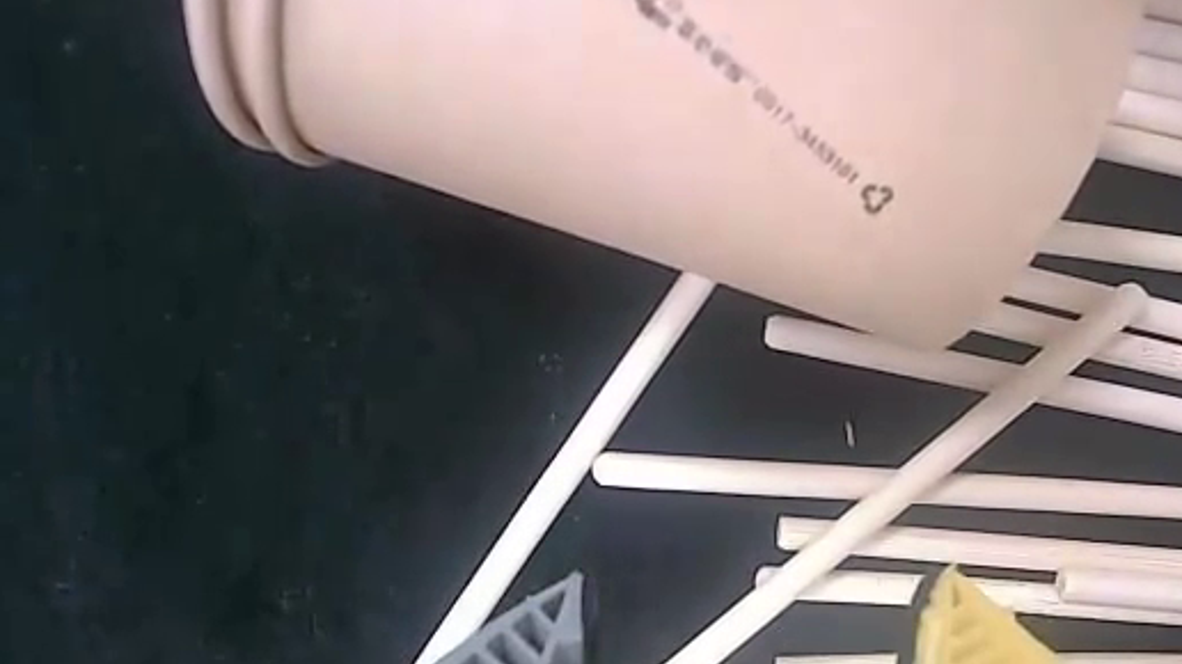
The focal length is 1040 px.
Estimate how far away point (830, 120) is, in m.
0.111
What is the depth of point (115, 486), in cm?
17.4
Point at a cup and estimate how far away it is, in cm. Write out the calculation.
Position in the image: (837, 117)
Edges: (232, 131), (1100, 131)
Size in pixels = 1100 − 232 = 868 px
Physical size ≈ 10.0 cm
Distance from the camera = focal length × physical size ÷ size in pixels = 1040 × 10.0 ÷ 868 = 12.0 cm
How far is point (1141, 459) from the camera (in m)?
0.176
